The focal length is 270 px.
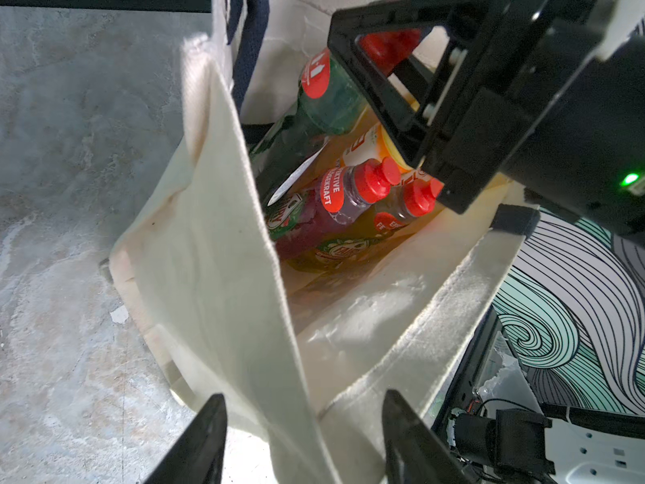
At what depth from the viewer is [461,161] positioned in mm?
118

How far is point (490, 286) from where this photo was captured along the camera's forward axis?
0.190 metres

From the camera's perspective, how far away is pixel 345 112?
17.8cm

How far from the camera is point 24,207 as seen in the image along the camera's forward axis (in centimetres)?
22.4

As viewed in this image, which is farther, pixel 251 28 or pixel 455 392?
pixel 455 392

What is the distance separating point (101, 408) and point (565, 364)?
0.853 meters

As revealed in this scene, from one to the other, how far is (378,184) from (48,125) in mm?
323

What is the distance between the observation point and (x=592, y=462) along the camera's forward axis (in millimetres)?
316

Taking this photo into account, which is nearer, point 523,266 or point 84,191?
point 84,191

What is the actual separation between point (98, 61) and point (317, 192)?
0.294 m

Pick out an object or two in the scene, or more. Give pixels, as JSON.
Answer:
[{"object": "cream canvas shopping bag", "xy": [222, 234]}]

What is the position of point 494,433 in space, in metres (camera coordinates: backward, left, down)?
(-0.403, -0.246, 0.258)

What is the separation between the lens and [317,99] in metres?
0.176

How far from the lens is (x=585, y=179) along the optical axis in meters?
0.113

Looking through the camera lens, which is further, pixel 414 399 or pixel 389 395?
pixel 414 399

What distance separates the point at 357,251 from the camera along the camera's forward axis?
0.309 meters

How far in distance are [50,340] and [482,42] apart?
34.1 cm

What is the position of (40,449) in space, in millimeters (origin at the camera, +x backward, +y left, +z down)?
(-194, 222, 153)
